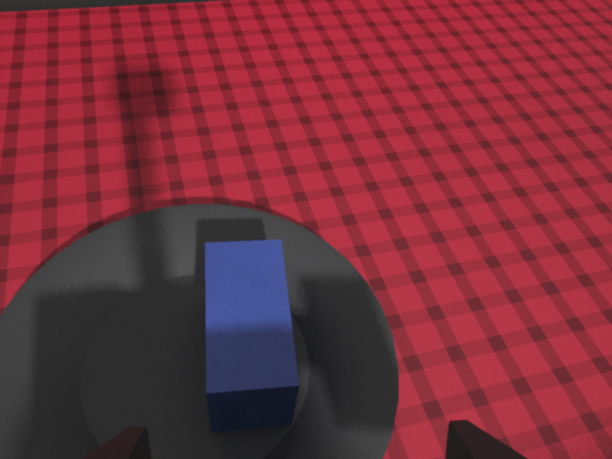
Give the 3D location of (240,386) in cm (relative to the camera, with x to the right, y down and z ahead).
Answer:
(-2.3, 5.5, 18.6)

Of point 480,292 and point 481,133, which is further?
point 481,133

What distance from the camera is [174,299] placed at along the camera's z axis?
25.2cm

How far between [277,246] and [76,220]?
12.3 centimetres

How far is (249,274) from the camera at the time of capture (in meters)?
0.217

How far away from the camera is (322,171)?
32.4cm

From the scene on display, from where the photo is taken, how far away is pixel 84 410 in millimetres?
215

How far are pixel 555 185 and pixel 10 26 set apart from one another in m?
0.400

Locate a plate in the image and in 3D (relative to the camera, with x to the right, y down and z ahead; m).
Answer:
[146, 345], at (-0.070, 0.051, 0.236)

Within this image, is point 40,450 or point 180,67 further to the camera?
point 180,67

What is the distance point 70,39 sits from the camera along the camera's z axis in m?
0.391

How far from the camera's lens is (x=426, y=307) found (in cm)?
26.7

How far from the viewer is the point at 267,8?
0.447m

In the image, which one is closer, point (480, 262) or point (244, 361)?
point (244, 361)

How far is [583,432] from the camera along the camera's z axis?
0.232 meters

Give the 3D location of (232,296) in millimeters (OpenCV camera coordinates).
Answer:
(-29, 26, 209)

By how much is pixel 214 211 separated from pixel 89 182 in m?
0.081

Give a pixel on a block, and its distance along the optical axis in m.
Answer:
[249,337], 0.199 m

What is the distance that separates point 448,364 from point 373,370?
42mm
